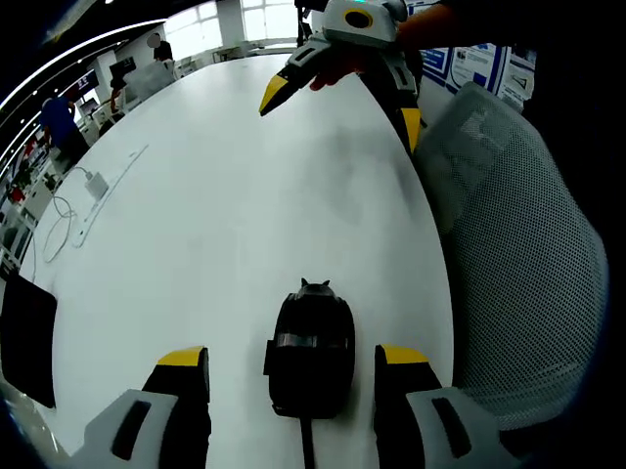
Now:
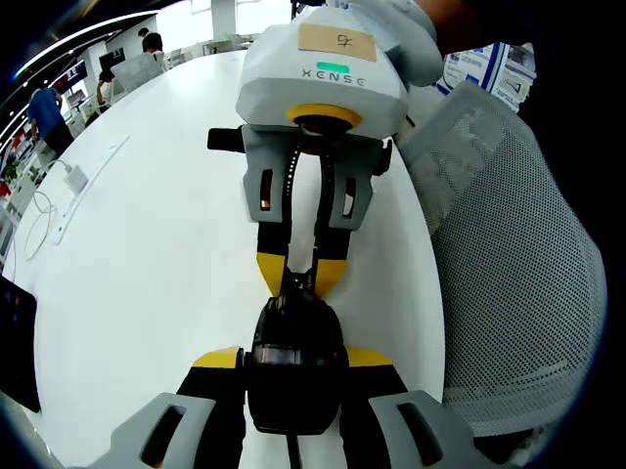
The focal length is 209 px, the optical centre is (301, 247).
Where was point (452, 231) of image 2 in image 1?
[463, 231]
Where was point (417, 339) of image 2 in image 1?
[428, 337]
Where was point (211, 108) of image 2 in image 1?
[225, 116]
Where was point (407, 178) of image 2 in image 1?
[415, 177]
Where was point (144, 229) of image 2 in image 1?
[164, 232]
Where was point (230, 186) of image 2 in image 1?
[247, 191]
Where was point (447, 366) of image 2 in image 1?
[458, 366]
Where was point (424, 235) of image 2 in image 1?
[434, 234]
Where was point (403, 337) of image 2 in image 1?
[414, 335]
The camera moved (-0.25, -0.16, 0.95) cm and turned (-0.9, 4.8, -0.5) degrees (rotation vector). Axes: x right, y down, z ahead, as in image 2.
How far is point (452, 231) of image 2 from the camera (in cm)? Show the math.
Match in image 1: (463, 231)
Lens distortion: too large to triangulate
Depth by eye ≈ 22.2 cm
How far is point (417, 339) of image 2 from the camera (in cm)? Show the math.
Match in image 1: (428, 337)
Lens distortion: too large to triangulate
Depth by eye ≈ 16.2 cm
